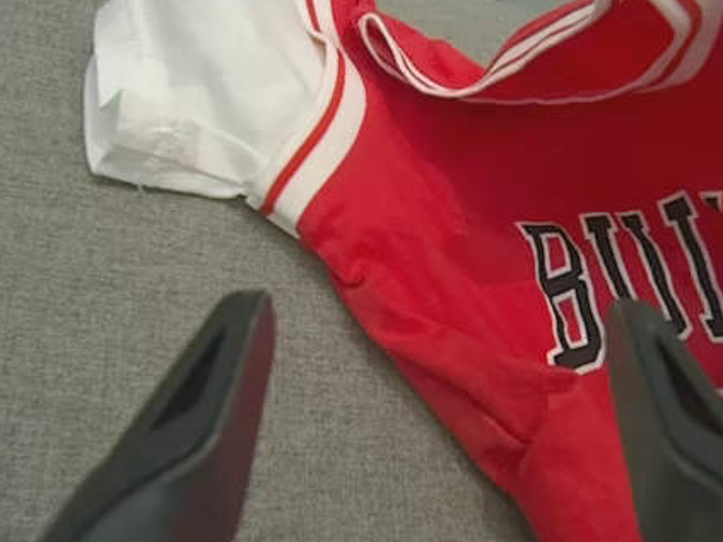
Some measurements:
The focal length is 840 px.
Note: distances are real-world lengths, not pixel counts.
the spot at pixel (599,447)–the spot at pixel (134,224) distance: 5.2 in.
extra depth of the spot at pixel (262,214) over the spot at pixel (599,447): 2.0 in.
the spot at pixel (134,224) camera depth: 8.9 in.
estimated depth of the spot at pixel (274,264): 9.2 in.
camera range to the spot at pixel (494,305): 9.3 in.
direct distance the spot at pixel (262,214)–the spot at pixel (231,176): 0.5 in.
